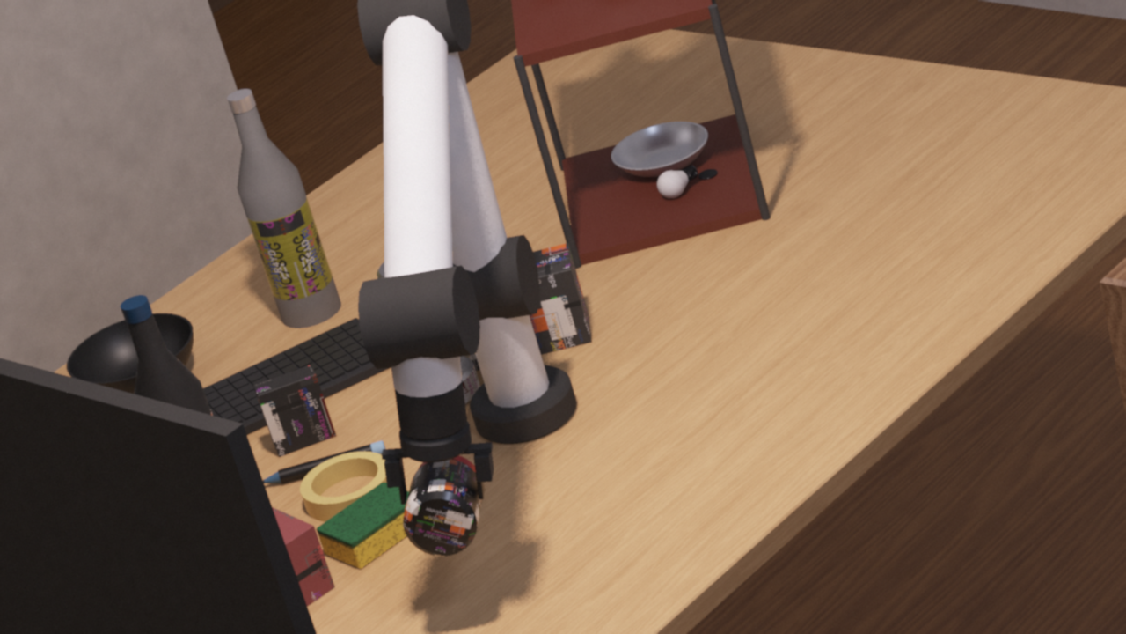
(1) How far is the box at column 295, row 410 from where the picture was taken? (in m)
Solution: 3.61 meters
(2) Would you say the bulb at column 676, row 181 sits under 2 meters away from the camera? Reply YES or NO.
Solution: NO
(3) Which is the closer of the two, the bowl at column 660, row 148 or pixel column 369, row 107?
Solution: The bowl at column 660, row 148
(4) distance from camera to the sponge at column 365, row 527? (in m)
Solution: 3.38 meters
